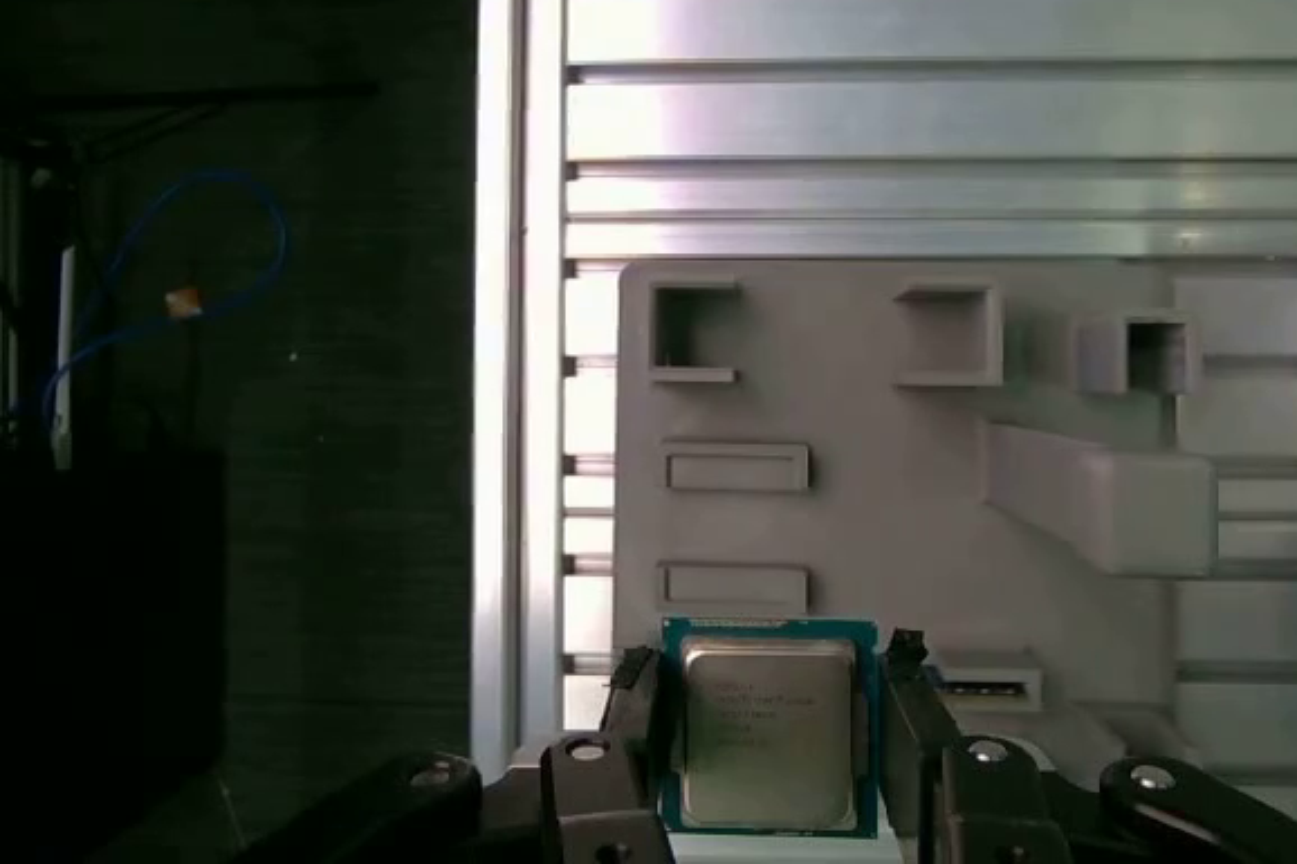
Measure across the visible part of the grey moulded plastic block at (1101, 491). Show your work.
Real span ≈ 2.8 cm
Edge pixels: (1090, 561), (1108, 448)
Apparent span = √((1108 - 1090)² + (561 - 448)²) = 114 px
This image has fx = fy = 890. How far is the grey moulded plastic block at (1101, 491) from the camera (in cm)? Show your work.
Depth = focal length × real span / apparent span = 890 × 2.8 / 114 = 21.9 cm
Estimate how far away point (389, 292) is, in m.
1.246
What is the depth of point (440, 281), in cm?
124.1
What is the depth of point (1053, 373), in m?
0.347
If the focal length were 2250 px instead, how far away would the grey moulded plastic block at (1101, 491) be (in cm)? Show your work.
Depth = focal length × real span / apparent span = 2250 × 2.8 / 114 = 55.3 cm
